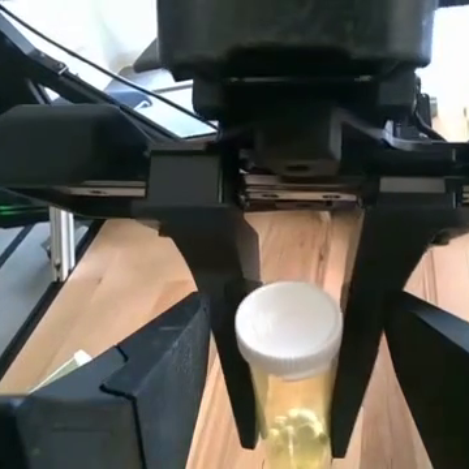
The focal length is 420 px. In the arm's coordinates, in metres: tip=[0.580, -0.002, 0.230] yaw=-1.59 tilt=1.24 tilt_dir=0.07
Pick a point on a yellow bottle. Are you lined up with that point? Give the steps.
Yellow bottle: at (288, 371)
Spot straight below the gripper: (304, 305)
Offset right in the image ≈ -0.006 m
Offset up in the image ≈ -0.016 m
Image right, in the arm's axes = (cos(yaw), sin(yaw)) = (cos(-1.59), sin(-1.59)) = (-0.019, -1.000)
Image up, in the arm's axes = (-sin(yaw), cos(yaw)) = (1.000, -0.019)
Move = offset right * image right + offset up * image up = -0.006 * (-0.019, -1.000) + (-0.016) * (1.000, -0.019) = (-0.016, 0.006) m
Goal = tip + move = (0.580, -0.002) + (-0.016, 0.006) = (0.564, 0.004) m
Distance to move = sqrt((-0.016)^2 + 0.006^2) = 0.017 m
Lined up (within 0.02 m)? 0.017 < 0.02, so yes
